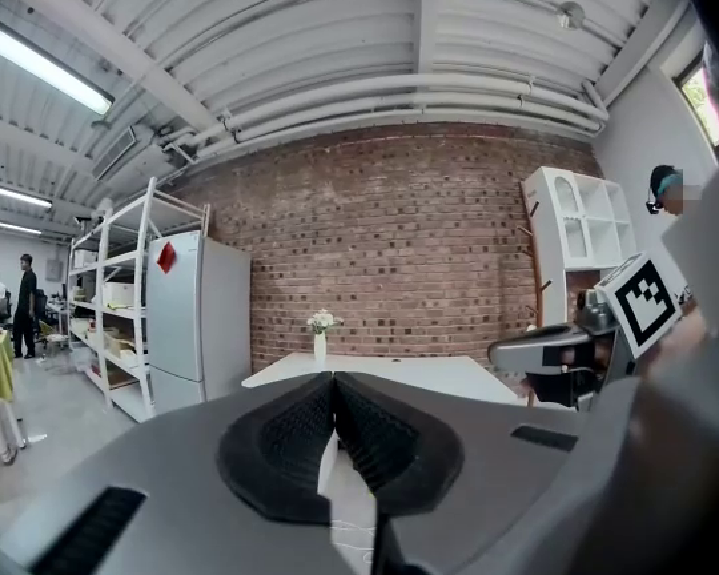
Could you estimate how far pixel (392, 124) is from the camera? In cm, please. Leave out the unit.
139.8
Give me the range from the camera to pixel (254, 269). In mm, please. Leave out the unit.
1474
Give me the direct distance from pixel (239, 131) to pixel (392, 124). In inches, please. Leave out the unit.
52.0
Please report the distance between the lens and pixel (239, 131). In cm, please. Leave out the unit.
125.2
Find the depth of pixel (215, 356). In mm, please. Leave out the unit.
1002
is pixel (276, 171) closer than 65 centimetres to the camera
no
